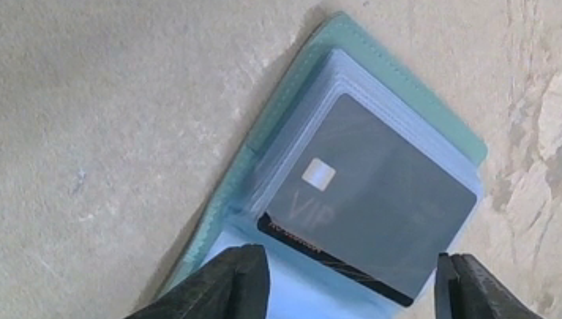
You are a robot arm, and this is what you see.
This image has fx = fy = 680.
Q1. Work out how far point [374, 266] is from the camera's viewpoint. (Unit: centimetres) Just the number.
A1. 25.6

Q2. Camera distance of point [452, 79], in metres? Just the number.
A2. 0.283

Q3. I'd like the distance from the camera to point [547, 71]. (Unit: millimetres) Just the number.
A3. 316

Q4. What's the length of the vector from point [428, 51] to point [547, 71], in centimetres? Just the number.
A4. 8.1

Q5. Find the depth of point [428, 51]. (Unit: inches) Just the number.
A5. 10.8

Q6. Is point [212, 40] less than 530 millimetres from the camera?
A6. Yes.

